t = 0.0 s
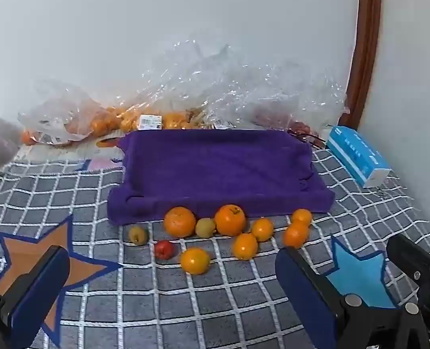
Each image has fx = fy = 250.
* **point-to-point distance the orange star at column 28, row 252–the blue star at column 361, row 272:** 47 cm
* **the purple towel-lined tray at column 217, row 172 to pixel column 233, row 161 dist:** 5 cm
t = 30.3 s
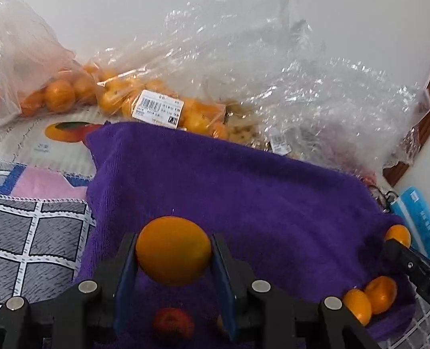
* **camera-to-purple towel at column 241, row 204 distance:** 24 cm
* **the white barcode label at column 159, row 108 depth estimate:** 27 cm
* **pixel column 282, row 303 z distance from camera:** 7 cm
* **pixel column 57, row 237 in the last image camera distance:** 14 cm
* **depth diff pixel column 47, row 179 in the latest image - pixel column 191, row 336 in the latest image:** 4 cm
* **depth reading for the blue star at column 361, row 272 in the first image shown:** 29 cm
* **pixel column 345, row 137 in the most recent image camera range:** 30 cm
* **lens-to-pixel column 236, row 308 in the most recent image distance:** 7 cm
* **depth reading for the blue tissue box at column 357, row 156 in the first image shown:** 47 cm
